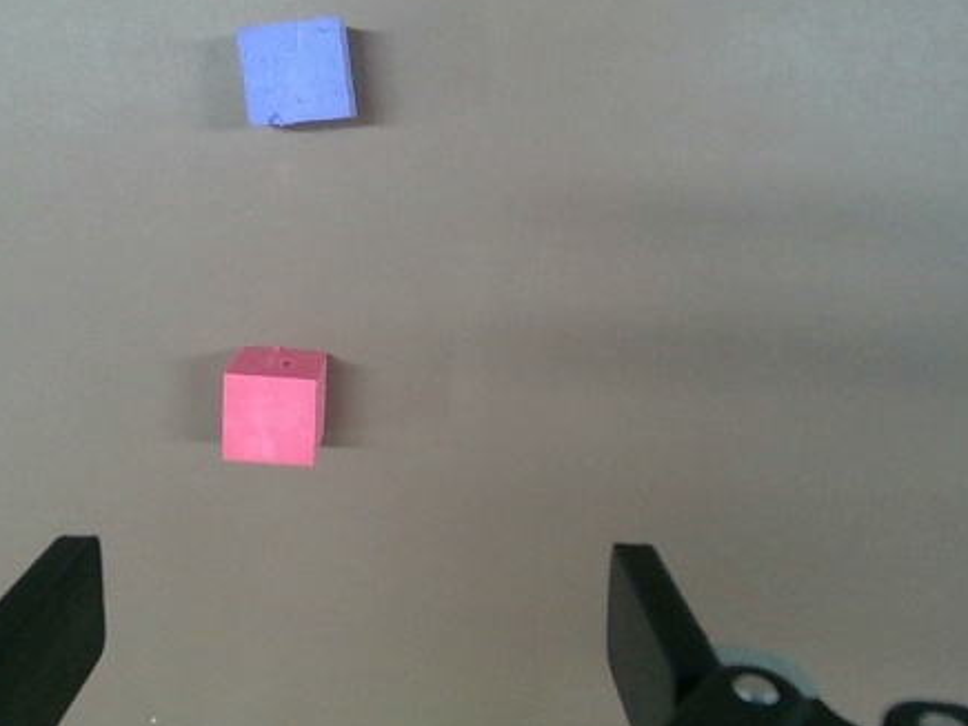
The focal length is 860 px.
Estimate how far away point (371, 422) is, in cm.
61.0
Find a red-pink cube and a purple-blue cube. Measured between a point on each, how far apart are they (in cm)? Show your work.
Red-pink cube: at (274, 389), depth ≈ 54.7 cm
Purple-blue cube: at (294, 58), depth ≈ 50.9 cm
Offset across the image ≈ 20.2 cm
Depth offset = 54.7 - 50.9 = 3.8 cm
Distance = sqrt(offset across the image^2 + depth offset^2) = sqrt(20.2^2 + 3.8^2) = 20.6 cm
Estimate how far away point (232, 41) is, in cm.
56.3
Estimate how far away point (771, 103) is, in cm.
56.7
